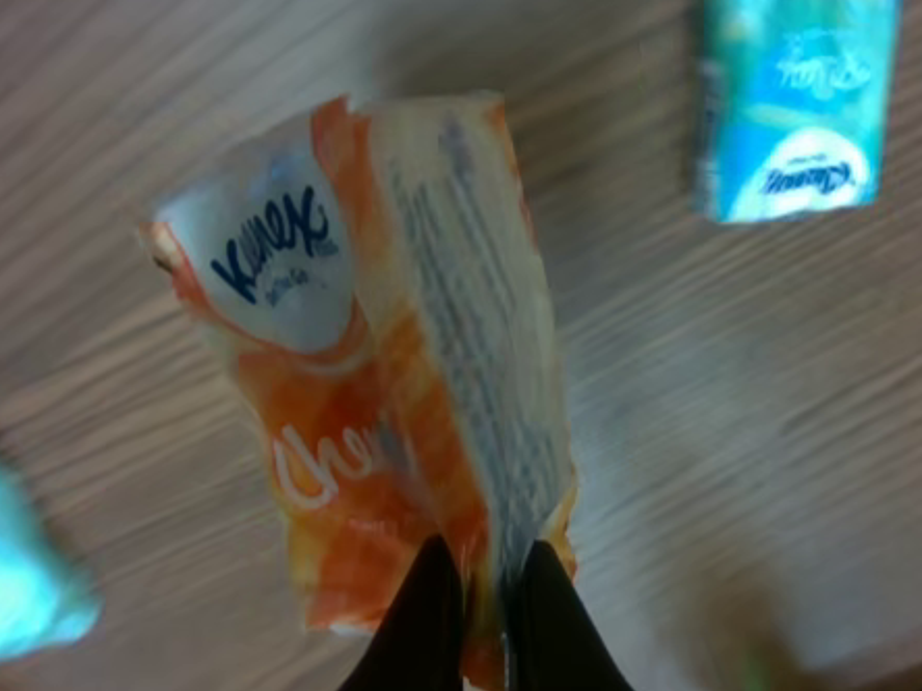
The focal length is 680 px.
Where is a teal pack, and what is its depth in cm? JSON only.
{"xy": [802, 11], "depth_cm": 18.0}
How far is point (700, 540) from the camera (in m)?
0.298
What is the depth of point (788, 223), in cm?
23.8
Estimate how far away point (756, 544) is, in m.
0.302
